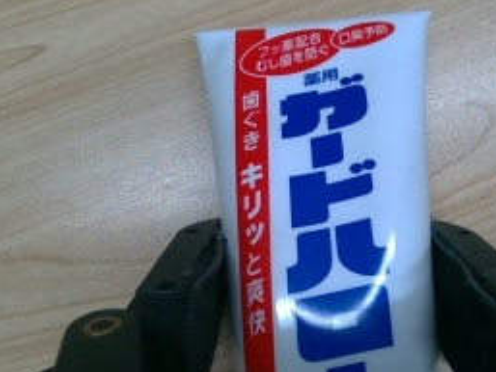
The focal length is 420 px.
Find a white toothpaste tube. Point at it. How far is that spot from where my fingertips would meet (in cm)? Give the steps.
Where the fingertips would meet: at (317, 255), depth: about 11.4 cm
White toothpaste tube: at (327, 189), depth: about 8.7 cm
Ahead = object depth - fingertip depth = 8.7 - 11.4 = -2.7 cm
Right of the fingertips: about 0.0 cm
Down from the fingertips: about -1.5 cm
Straight-line distance = sqrt(ahead^2 + right^2 + down^2) = sqrt((-2.7)^2 + 0.0^2 + (-1.5)^2) = 3.1 cm
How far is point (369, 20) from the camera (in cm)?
10.4
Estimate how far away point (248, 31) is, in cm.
10.6
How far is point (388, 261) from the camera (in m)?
0.081
